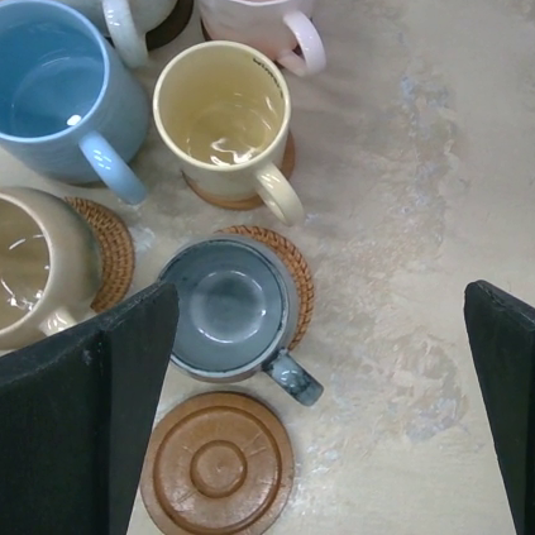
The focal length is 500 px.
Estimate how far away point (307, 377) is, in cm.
30.0
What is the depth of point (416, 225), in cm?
40.7
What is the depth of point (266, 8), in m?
0.316
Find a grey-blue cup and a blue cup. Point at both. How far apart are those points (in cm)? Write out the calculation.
Grey-blue cup: at (238, 300), depth ≈ 36.7 cm
Blue cup: at (39, 80), depth ≈ 36.4 cm
Gap across the image ≈ 21.9 cm
Depth gap = 36.7 − 36.4 = 0.3 cm
Distance = √(gap across the image² + depth gap²) = √(21.9² + 0.3²) = 21.9 cm
